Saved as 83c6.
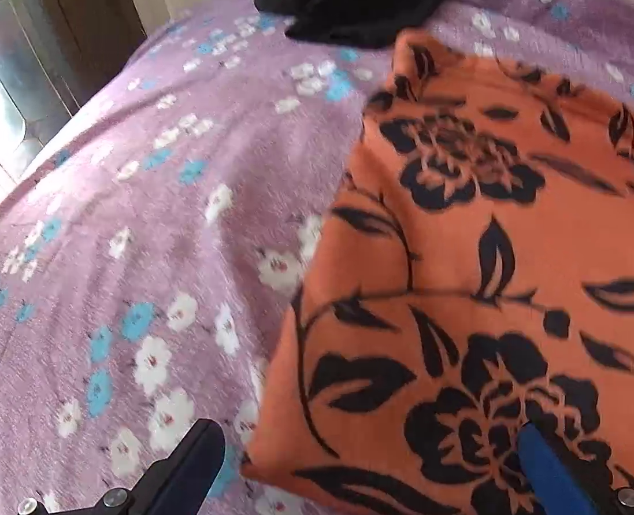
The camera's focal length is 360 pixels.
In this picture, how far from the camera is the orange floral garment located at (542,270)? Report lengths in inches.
I'd say 5 inches.
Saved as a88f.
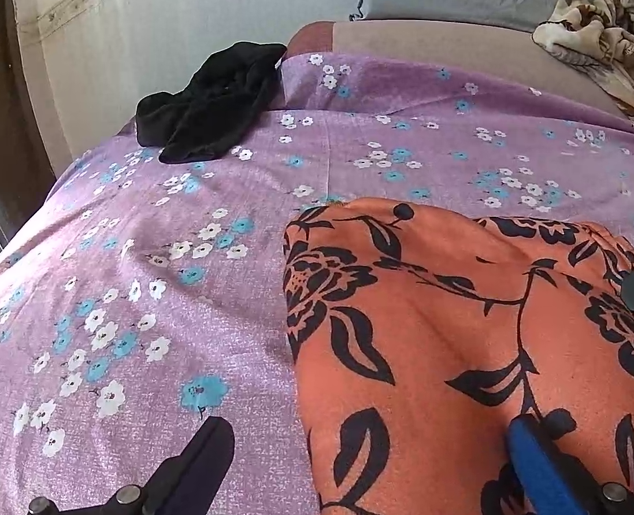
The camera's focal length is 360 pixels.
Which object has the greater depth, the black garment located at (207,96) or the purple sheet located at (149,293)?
That's the black garment.
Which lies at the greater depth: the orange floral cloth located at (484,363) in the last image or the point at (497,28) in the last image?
The point at (497,28) in the last image, by depth.
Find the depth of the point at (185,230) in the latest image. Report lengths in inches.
Close to 13 inches.
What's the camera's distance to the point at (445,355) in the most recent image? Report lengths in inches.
About 4 inches.
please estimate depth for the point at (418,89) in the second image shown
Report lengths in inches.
Roughly 22 inches from the viewpoint.
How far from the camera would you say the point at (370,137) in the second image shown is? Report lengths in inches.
The point at (370,137) in the second image shown sits about 19 inches away.
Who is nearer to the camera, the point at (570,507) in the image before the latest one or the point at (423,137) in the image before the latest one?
The point at (570,507) in the image before the latest one is nearer the lens.
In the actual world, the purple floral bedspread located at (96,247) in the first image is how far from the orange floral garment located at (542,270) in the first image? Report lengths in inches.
Straight line: 10 inches.
